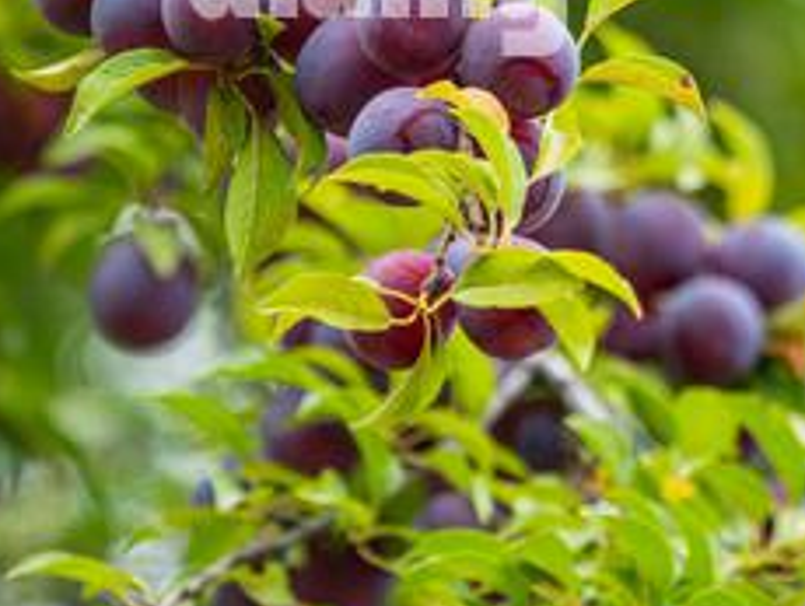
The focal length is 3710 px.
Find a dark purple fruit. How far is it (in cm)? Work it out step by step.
Position in the image: (519, 57)
Opposite edges: (470, 29), (572, 89)
Span in pixels = √((572 - 470)² + (89 - 29)²) = 118 px
True span ≈ 3.1 cm
Distance = focal length · true span / span in pixels = 3710 · 3.1 / 118 = 97.5 cm
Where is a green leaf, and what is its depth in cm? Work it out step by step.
Position in the image: (260, 197)
Opposite edges: (246, 271), (267, 127)
Span in pixels = √((267 - 246)² + (271 - 127)²) = 146 px
True span ≈ 4.0 cm
Distance = focal length · true span / span in pixels = 3710 · 4.0 / 146 = 101.6 cm
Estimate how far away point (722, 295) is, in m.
1.307
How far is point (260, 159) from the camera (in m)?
1.036
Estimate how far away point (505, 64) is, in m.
0.993
